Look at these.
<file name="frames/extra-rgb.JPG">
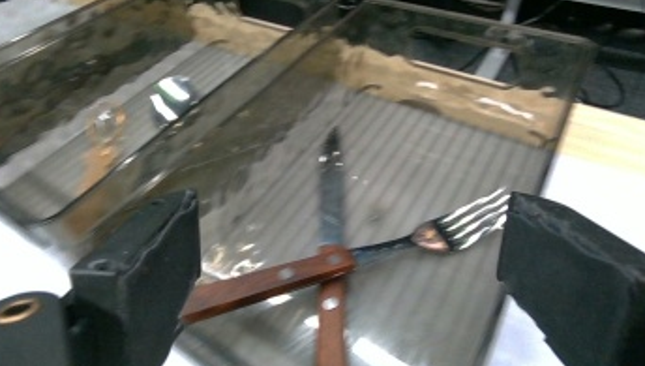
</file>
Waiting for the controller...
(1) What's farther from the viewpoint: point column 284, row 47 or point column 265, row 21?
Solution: Point column 265, row 21
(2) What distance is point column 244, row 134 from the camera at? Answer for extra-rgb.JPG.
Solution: 244mm
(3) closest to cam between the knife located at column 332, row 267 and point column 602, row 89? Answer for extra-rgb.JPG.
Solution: The knife located at column 332, row 267
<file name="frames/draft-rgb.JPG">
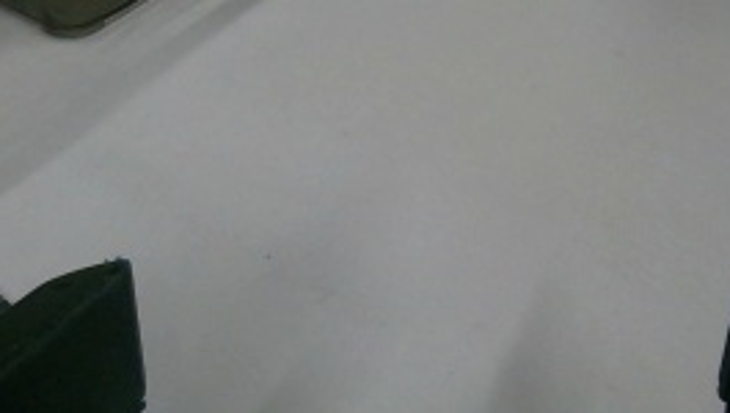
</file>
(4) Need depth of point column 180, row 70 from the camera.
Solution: 193mm
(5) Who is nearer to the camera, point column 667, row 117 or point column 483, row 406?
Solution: Point column 483, row 406
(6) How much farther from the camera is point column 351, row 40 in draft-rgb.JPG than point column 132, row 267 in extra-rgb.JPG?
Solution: 154mm
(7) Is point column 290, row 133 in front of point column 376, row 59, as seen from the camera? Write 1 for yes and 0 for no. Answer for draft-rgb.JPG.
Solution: 1
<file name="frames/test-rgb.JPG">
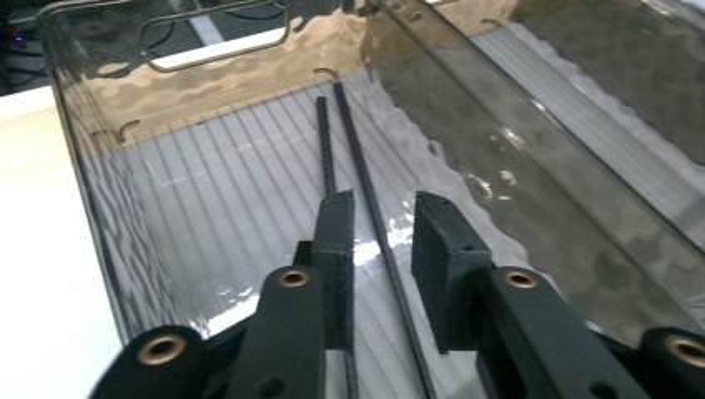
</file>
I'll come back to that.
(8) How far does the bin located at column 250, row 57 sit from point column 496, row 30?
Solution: 226mm
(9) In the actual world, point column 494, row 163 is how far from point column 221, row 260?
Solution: 142mm
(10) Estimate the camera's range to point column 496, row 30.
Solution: 324mm
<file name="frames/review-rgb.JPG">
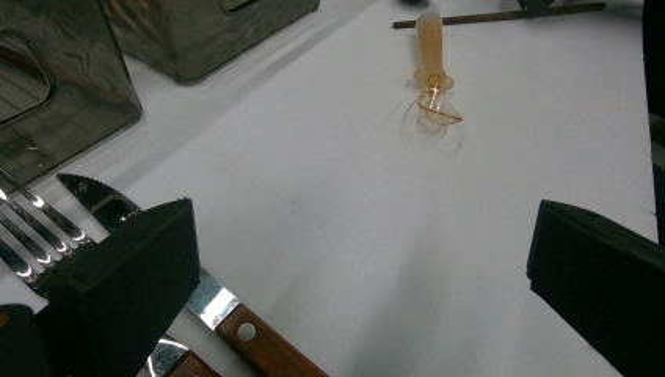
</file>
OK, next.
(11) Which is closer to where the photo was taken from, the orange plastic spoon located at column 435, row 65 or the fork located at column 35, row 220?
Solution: The fork
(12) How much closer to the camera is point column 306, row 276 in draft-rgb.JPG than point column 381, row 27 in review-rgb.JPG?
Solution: 130mm
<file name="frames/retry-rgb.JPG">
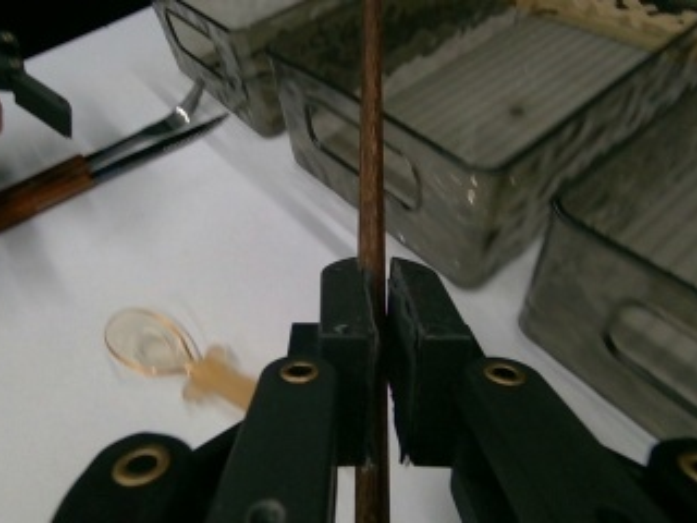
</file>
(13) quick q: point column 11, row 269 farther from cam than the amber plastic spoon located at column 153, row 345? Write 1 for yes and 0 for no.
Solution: 1
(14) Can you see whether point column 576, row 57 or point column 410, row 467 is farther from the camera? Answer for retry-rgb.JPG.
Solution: Point column 576, row 57
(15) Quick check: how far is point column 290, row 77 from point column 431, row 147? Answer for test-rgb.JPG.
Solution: 115mm
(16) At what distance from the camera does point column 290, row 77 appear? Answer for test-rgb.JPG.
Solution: 251mm
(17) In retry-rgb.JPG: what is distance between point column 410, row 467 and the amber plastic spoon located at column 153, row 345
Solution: 136mm
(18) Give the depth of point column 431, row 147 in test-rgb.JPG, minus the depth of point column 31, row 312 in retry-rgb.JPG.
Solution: -53mm
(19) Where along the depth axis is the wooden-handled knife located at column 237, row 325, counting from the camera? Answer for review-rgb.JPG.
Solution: 118mm
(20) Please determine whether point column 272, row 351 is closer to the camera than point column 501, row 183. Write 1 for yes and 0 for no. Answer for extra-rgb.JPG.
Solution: 1
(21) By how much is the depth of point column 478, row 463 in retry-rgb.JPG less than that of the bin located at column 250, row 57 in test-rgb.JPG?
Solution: 161mm
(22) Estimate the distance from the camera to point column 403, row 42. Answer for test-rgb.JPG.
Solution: 193mm
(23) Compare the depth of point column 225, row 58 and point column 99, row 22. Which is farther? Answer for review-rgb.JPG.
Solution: Point column 225, row 58
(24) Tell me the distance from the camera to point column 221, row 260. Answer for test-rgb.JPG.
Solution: 185mm
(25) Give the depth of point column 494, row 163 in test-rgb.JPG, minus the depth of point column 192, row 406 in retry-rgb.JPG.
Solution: -44mm
